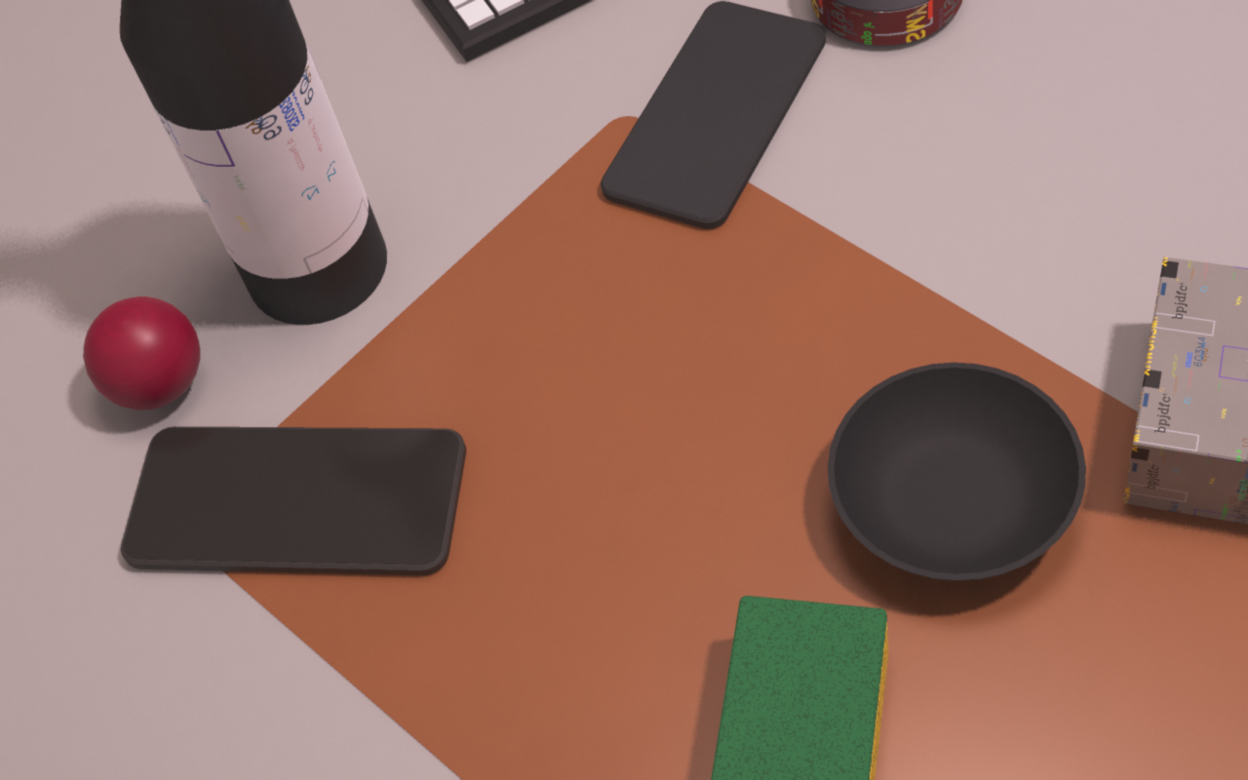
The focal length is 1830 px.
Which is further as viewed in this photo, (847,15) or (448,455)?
(847,15)

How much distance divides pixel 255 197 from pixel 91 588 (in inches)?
8.00

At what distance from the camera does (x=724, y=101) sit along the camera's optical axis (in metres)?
0.979

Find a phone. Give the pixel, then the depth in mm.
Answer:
[714,114], 975 mm

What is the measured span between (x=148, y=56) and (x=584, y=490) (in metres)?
0.279

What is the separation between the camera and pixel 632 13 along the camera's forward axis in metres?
1.039

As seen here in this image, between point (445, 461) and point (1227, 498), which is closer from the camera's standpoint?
point (1227, 498)

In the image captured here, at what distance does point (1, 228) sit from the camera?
3.324 ft

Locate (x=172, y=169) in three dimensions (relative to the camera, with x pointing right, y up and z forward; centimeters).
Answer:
(-25.3, 12.3, 102.0)

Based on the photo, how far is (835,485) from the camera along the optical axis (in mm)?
813

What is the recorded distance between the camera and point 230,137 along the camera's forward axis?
32.52 inches

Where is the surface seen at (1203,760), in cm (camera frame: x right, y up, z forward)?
(23.8, -15.3, 75.1)

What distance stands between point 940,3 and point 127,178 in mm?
458

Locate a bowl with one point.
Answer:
(956,471)

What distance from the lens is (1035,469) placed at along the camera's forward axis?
827 mm

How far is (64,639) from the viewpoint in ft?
2.820

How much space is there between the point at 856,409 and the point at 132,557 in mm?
349

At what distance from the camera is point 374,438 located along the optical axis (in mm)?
888

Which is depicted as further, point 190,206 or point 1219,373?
point 190,206
